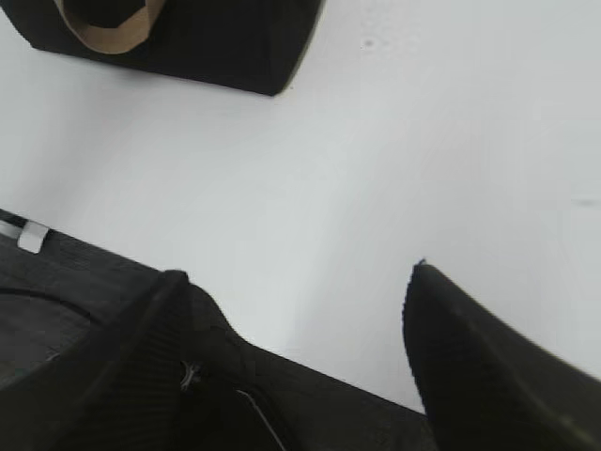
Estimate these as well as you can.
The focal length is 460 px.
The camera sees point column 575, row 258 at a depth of 32.8 centimeters.
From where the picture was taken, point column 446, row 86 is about 37.7 centimeters away.
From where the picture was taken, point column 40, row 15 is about 38.4 centimeters away.
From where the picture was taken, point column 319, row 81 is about 39.0 centimeters away.
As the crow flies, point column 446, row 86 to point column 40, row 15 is 33.9 centimeters.
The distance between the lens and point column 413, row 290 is 11.1 centimeters.
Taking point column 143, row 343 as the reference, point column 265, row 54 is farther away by 26.0 centimeters.
